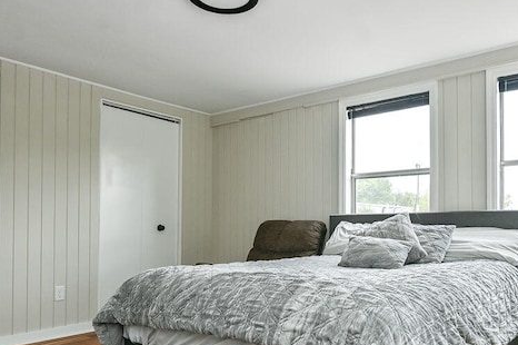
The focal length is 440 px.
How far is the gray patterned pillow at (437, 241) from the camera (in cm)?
297.3
